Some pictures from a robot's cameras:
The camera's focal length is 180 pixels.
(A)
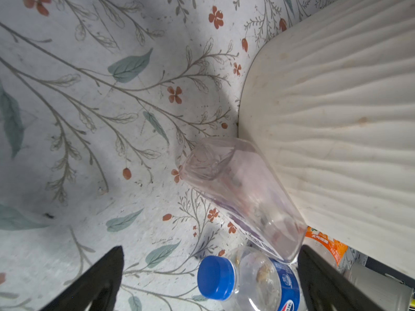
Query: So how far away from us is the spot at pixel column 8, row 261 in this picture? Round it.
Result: I'd estimate 10 cm.
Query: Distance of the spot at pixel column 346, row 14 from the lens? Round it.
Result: 12 cm.
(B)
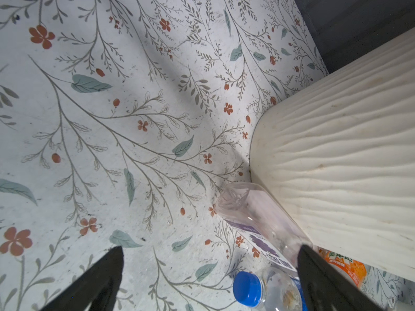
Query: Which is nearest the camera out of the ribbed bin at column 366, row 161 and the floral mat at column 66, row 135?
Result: the ribbed bin
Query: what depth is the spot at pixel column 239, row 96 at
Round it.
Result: I'd say 27 cm.
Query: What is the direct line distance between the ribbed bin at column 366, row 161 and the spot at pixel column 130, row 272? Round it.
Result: It's about 23 cm.
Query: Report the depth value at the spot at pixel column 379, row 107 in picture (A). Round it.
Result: It's roughly 9 cm from the lens.
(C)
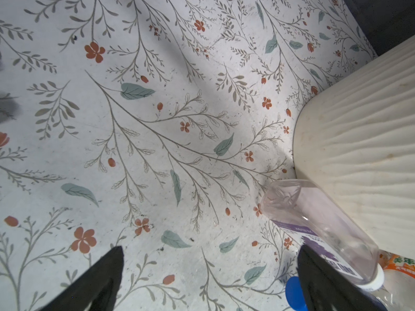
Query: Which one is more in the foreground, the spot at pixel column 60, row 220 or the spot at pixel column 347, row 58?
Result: The spot at pixel column 60, row 220.
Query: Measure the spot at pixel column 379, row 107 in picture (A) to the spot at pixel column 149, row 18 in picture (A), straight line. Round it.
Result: 15 cm
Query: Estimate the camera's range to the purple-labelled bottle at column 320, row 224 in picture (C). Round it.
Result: I'd say 16 cm.
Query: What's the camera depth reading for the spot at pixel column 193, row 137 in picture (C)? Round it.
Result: 20 cm, roughly.
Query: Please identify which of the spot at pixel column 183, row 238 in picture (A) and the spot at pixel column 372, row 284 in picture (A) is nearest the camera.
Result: The spot at pixel column 183, row 238 in picture (A), I think.
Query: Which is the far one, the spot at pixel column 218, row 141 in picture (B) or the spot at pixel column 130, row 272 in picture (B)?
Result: The spot at pixel column 218, row 141 in picture (B) is more distant.
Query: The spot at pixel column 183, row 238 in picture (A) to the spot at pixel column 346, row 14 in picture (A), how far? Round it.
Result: My estimate is 21 cm.
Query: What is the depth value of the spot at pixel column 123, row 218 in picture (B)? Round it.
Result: 17 cm.
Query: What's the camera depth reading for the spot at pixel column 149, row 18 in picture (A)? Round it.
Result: Looks like 13 cm.
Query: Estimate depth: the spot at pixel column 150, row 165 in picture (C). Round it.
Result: About 18 cm from the camera.
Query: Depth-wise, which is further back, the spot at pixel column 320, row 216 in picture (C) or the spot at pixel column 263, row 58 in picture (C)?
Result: The spot at pixel column 263, row 58 in picture (C) lies farther out.
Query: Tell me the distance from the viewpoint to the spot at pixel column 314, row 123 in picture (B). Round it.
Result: That's 18 cm.
